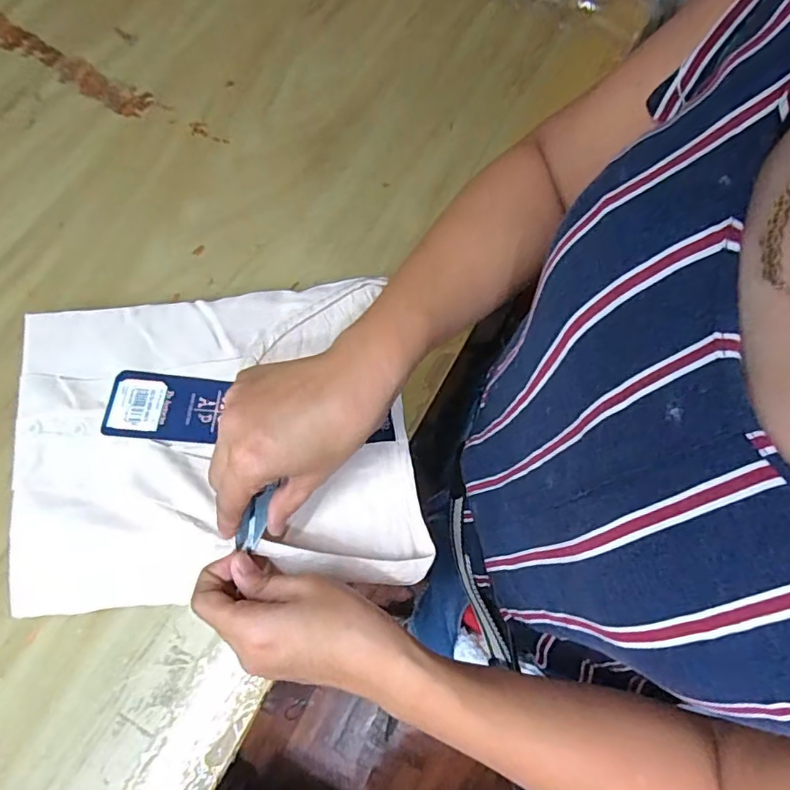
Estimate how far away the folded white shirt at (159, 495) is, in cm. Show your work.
Endpoints: (11, 455), (411, 455)
True size ≈ 25.7 cm
Apparent size = 411 − 11 = 400 px
Focal length ≈ 550 px
Depth = focal length × true size / apparent size = 550 × 25.7 / 400 = 35.3 cm
